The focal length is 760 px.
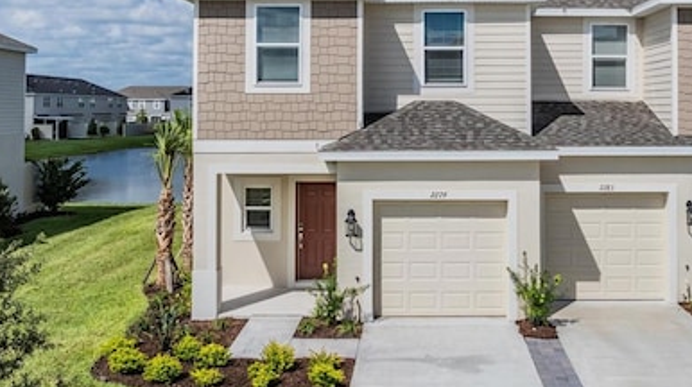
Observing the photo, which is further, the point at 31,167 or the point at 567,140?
the point at 31,167

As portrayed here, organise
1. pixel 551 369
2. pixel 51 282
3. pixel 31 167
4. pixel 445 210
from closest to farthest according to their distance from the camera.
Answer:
pixel 551 369 → pixel 445 210 → pixel 51 282 → pixel 31 167

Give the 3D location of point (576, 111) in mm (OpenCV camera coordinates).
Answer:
(4975, -1766, 16028)

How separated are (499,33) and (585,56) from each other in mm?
2725

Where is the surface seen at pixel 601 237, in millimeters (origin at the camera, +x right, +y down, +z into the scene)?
(5123, 877, 14763)

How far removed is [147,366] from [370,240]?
15.1 feet

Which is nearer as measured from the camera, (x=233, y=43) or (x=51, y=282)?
(x=233, y=43)

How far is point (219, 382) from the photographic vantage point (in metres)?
10.4

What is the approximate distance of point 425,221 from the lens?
13891 millimetres

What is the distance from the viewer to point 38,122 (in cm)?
7255

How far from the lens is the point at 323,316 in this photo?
13.4 m

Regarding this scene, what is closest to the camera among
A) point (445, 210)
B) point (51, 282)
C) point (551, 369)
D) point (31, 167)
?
point (551, 369)

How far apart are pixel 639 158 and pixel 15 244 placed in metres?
12.1

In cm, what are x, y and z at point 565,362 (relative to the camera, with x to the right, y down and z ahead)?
(331, 256, 1109)

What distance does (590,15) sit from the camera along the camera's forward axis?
1628cm

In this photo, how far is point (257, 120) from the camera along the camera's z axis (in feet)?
47.5

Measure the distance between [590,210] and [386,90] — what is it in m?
4.78

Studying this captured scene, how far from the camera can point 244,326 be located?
1368cm

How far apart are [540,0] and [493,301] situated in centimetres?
592

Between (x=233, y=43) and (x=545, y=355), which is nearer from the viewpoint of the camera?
(x=545, y=355)

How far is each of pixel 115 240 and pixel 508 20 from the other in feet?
40.9

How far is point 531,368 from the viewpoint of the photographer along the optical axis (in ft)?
35.8

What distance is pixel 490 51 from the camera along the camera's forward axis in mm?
15075
